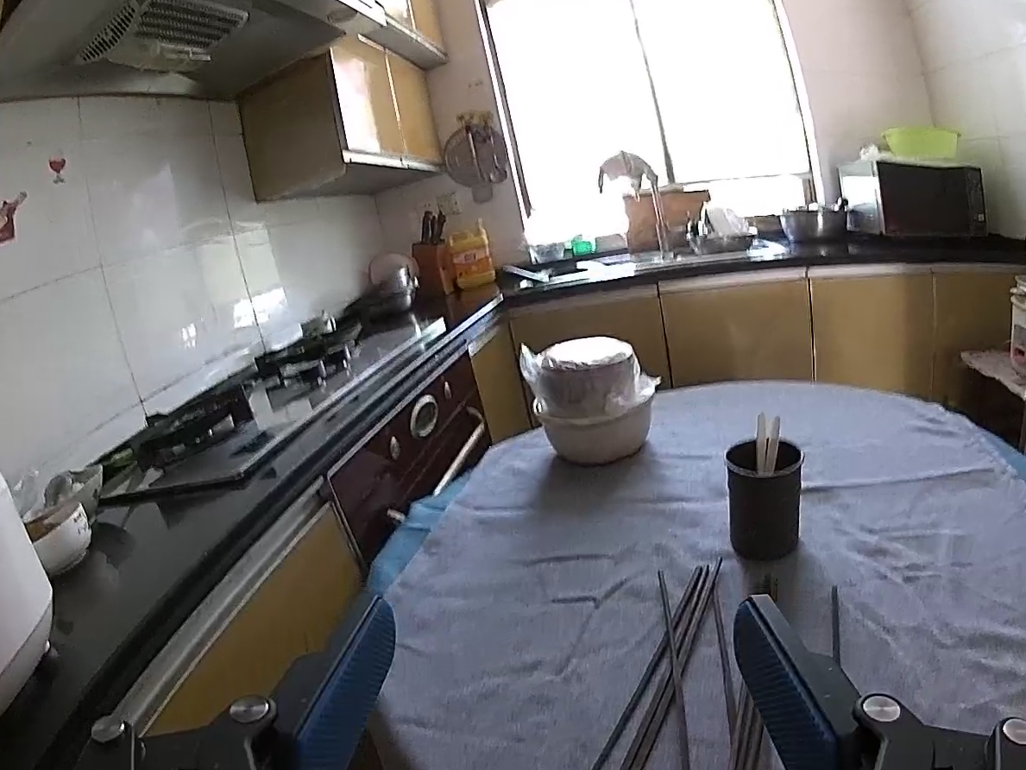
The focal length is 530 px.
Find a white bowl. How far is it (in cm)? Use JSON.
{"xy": [596, 440], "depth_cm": 73.8}
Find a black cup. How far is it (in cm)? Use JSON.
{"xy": [764, 507], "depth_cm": 48.0}
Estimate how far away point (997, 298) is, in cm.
116.2
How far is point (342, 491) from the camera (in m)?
0.624
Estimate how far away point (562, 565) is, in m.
0.569
